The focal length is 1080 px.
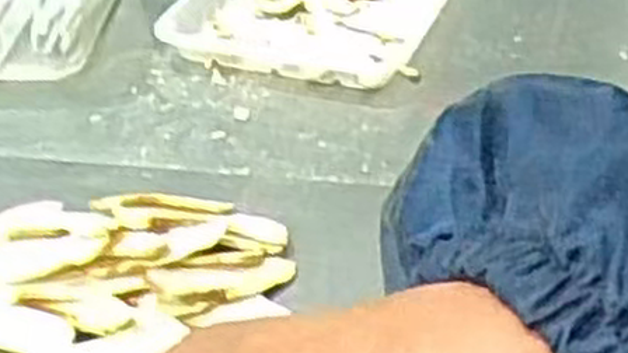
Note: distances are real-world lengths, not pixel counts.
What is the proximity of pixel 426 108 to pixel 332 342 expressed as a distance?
1.023 ft

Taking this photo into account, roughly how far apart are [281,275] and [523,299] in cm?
21.4

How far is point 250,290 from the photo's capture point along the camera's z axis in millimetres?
408

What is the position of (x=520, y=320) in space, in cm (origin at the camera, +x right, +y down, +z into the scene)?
(4.0, 2.8, 21.1)

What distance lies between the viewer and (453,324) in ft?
0.696

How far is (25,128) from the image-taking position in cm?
53.1

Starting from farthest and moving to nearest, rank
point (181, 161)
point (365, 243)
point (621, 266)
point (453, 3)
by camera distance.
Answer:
point (453, 3) → point (181, 161) → point (365, 243) → point (621, 266)

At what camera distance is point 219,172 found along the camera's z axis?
0.488 meters

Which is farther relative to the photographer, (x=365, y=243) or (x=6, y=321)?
(x=365, y=243)

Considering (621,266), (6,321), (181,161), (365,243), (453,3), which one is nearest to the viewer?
(621,266)

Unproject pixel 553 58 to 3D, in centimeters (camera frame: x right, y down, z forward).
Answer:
(13.0, -6.4, 57.9)

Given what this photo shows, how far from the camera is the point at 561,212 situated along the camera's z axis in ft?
0.721

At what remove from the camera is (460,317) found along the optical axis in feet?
0.699

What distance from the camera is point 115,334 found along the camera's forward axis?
384mm

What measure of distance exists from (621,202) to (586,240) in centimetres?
1.0

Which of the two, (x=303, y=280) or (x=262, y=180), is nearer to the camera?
(x=303, y=280)

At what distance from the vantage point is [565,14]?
0.609 m

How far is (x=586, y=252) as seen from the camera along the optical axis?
210 millimetres

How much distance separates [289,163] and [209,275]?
0.101 m

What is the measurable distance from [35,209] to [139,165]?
60 millimetres

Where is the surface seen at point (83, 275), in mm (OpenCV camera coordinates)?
(-83, 36, 402)

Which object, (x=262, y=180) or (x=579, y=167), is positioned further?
(x=262, y=180)

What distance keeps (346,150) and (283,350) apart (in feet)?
0.908
